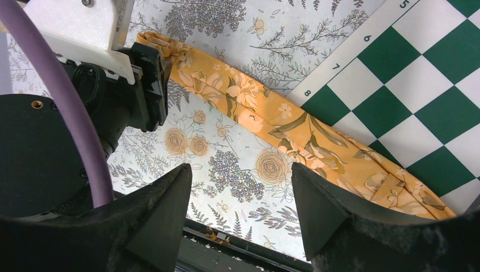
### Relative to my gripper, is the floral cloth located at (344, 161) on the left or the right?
right

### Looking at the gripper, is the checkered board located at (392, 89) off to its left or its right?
right

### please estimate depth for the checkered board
226 mm

